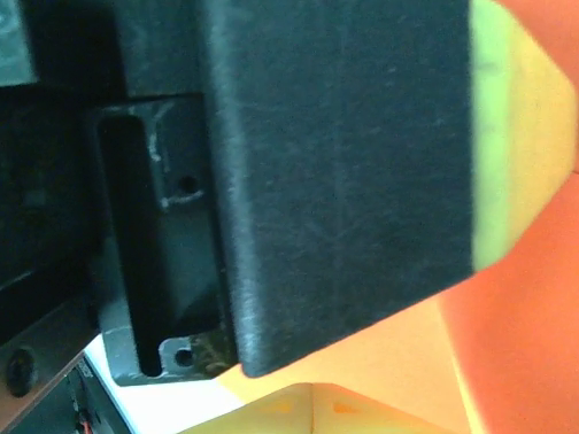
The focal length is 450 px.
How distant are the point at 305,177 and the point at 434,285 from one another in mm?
24

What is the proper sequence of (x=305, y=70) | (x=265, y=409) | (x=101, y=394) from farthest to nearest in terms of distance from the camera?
1. (x=101, y=394)
2. (x=265, y=409)
3. (x=305, y=70)

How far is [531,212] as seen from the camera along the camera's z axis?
0.068m

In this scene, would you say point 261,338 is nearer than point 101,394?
Yes

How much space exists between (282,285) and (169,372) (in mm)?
25

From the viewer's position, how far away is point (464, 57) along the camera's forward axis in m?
0.056

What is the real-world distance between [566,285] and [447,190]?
2.19 inches

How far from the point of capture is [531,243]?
0.100 meters

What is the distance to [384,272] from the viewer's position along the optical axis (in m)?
0.060

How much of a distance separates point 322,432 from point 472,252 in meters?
0.036

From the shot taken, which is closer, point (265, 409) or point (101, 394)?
point (265, 409)

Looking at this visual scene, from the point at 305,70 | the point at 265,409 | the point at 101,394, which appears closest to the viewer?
the point at 305,70

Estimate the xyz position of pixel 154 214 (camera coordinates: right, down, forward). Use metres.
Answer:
(-0.018, 0.000, 0.061)

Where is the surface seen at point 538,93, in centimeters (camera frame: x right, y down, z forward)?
(3.7, -1.8, 6.6)

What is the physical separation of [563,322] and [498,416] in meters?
0.032

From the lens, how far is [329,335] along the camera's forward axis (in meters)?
0.060

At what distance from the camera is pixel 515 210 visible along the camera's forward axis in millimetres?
64

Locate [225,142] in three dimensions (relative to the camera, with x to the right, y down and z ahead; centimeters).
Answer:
(-0.7, -0.9, 5.3)

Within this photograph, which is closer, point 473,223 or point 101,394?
point 473,223

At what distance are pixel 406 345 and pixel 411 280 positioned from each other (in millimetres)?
78

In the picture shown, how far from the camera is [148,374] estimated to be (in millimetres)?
68

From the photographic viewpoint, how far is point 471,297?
11.3 centimetres

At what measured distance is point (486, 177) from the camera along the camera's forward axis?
0.060 meters
